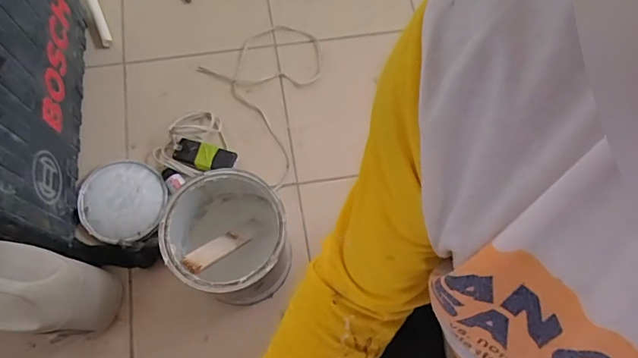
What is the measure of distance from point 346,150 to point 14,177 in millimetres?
539

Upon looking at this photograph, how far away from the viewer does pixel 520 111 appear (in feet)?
0.608

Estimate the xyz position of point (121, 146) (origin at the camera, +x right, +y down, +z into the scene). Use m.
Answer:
(-0.375, -0.063, 0.862)

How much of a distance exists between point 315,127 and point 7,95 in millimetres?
502

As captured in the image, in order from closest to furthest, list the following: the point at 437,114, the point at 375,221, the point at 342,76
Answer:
the point at 437,114
the point at 375,221
the point at 342,76

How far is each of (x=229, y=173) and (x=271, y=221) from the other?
6.97 inches

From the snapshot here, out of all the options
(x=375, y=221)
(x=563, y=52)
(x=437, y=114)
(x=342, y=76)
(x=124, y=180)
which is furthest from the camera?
(x=342, y=76)

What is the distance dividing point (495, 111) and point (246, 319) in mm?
663

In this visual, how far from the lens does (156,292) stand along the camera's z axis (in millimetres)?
758

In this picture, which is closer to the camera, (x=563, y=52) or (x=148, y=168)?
(x=563, y=52)

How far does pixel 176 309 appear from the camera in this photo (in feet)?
2.474

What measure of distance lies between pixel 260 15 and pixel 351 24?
0.195m

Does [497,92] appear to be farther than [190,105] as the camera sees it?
No

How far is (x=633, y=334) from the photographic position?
0.177 metres

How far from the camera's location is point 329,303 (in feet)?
1.238

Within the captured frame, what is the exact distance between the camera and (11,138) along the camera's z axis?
24.74 inches

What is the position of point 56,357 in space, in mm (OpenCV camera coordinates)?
(-426, 290, 738)

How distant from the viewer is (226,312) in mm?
760

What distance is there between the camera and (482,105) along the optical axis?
19.1cm

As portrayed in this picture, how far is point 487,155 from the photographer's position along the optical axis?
199 millimetres

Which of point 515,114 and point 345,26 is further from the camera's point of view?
point 345,26

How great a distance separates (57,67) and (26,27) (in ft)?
0.301

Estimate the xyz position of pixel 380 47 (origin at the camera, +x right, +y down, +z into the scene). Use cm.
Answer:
(13.0, -28.0, 96.6)
